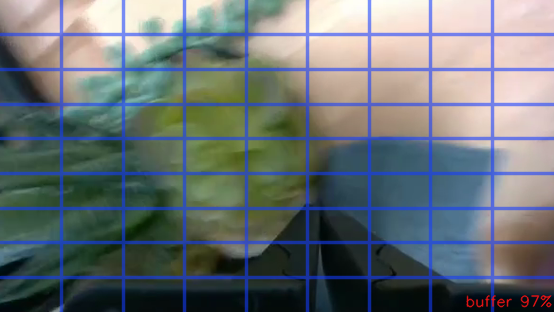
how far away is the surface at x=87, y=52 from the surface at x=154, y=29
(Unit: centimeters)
Estimated: 5.0 cm.
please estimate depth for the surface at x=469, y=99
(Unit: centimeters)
Roughly 16.1 cm.
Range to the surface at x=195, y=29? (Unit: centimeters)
The camera is 17.7 cm from the surface at x=195, y=29.
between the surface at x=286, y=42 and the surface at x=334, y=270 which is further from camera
That's the surface at x=286, y=42.
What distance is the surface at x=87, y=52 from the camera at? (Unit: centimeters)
About 19.7 cm from the camera.
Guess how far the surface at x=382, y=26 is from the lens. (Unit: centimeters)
I'd say 16.1 cm.
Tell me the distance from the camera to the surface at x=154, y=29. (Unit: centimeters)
Somewhere near 18.4 cm.
